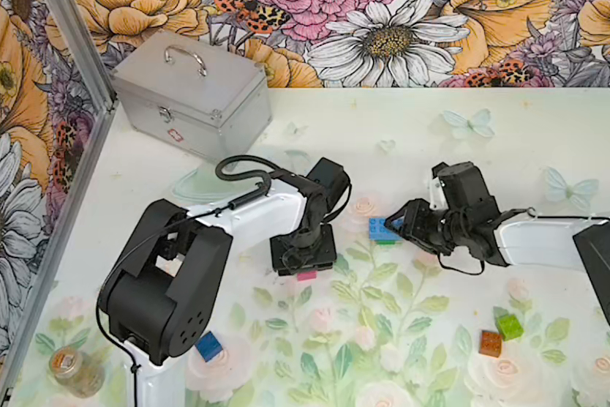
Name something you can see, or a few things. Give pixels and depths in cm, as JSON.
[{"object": "small glass jar", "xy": [82, 374], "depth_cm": 80.8}, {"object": "lime green lego brick", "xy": [510, 326], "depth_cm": 89.0}, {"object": "orange lego brick", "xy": [490, 344], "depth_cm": 86.9}, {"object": "silver metal case", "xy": [190, 94], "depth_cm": 102.8}]
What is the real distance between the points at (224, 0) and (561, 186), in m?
0.754
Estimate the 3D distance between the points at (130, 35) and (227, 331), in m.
0.646
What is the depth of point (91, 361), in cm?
85.4
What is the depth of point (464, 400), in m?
0.834
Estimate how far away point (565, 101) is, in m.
1.251
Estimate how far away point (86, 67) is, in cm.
118.1
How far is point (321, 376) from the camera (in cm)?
85.4
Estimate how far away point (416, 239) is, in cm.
89.7
